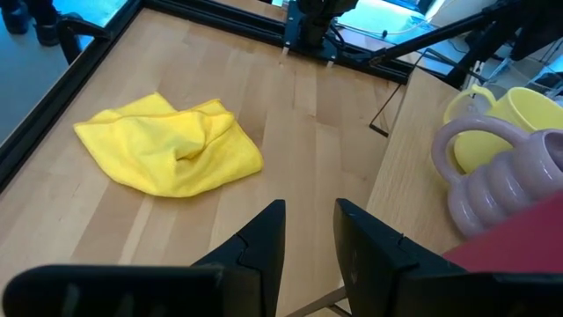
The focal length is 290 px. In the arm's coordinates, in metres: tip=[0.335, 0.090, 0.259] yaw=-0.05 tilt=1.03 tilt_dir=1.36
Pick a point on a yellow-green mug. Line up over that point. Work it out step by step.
Yellow-green mug: pixel (532, 108)
Going straight down, the gripper lands: below the picture
Offset right in the picture ≈ 0.290 m
Offset up in the picture ≈ 0.190 m
Picture right, in the arm's axes = (cos(yaw), sin(yaw)) = (cos(-0.05), sin(-0.05)) = (0.999, -0.050)
Picture up, in the arm's axes = (-sin(yaw), cos(yaw)) = (0.050, 0.999)
Move = offset right × picture right + offset up × picture up = 0.290 × (0.999, -0.050) + 0.190 × (0.050, 0.999) = (0.299, 0.175) m
Target = tip + move = (0.335, 0.090) + (0.299, 0.175) = (0.634, 0.265) m
Distance to move = √(0.299² + 0.175²) = 0.346 m
Lined up to begin with (within 0.02 m)? 0.346 ≥ 0.02, so no
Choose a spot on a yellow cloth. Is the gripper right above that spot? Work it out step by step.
Yellow cloth: pixel (171, 152)
Going straight down, the gripper lands: below the picture
Offset right in the picture ≈ -0.100 m
Offset up in the picture ≈ 0.170 m
Picture right, in the arm's axes = (cos(yaw), sin(yaw)) = (cos(-0.05), sin(-0.05)) = (0.999, -0.050)
Picture up, in the arm's axes = (-sin(yaw), cos(yaw)) = (0.050, 0.999)
Move = offset right × picture right + offset up × picture up = -0.100 × (0.999, -0.050) + 0.170 × (0.050, 0.999) = (-0.091, 0.175) m
Target = tip + move = (0.335, 0.090) + (-0.091, 0.175) = (0.244, 0.265) m
Distance to move = √((-0.091)² + 0.175²) = 0.197 m
Lined up (within 0.02 m)? 0.197 ≥ 0.02, so no
